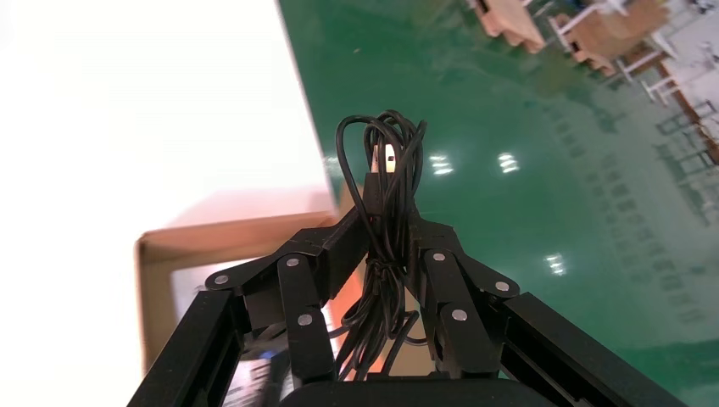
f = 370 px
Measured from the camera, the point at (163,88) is 37.2 centimetres away.
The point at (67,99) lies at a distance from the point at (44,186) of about 8.4 centimetres.
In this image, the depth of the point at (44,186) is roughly 28.2 centimetres.
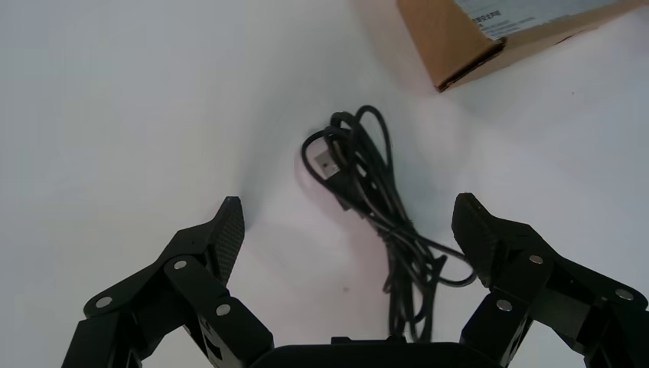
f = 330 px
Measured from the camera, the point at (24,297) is 12.6 centimetres away.
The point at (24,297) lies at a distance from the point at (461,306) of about 19.5 centimetres.
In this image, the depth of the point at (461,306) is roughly 17.7 centimetres.
